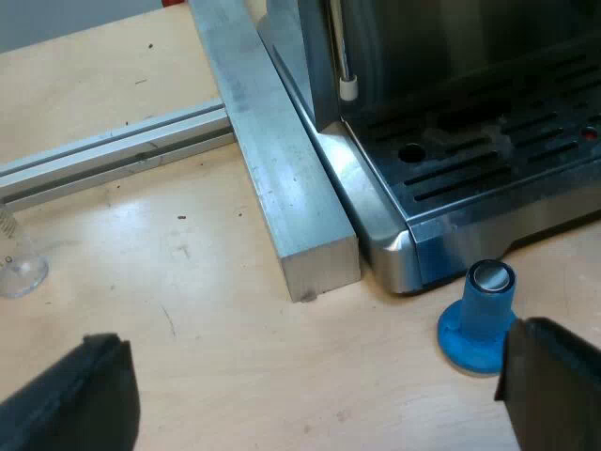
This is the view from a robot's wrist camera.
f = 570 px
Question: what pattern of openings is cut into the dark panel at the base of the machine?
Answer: rows of long slots

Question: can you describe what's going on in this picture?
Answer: a shiny metal appliance that looks like an espresso machine sits at the upper right, with a long square metal bar beside it and a slotted metal rail running off to the left. a blue object with a round base stands in front of the machine, and a small clear plastic or glass item is at the left edge. dark blurry gripper fingers show in the bottom corners.

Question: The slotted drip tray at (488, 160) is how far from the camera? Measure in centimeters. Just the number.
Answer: 37

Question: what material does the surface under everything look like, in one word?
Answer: wood

